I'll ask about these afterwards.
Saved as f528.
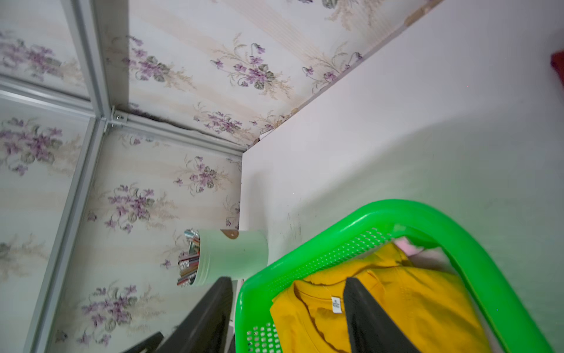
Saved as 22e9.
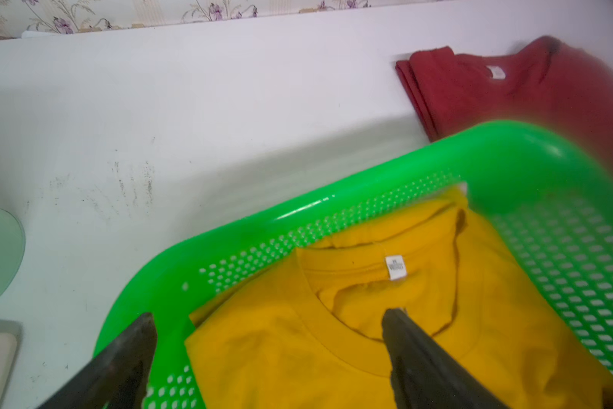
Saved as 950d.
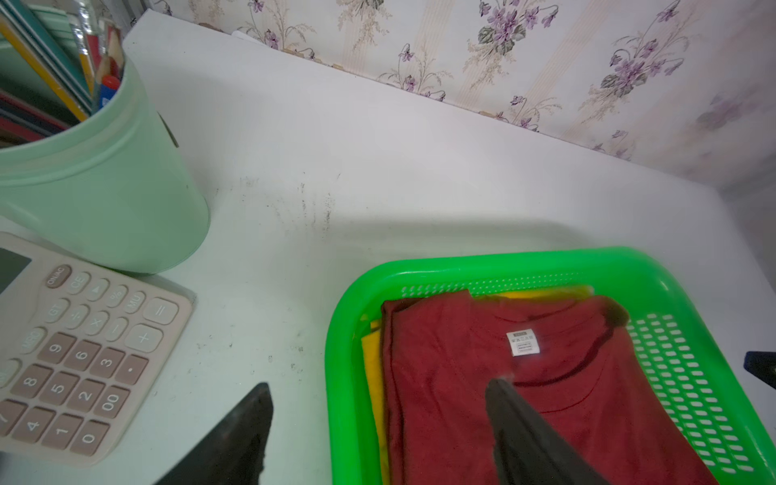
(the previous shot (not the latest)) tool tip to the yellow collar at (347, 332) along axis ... 64 millimeters
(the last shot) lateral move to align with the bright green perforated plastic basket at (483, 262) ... 92 millimeters right
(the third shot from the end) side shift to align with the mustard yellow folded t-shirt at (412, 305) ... 123 millimeters right
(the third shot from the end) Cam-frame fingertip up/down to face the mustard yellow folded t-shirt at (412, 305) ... down
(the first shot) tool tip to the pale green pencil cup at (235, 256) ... 362 millimeters
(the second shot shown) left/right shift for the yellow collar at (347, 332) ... 58 millimeters right
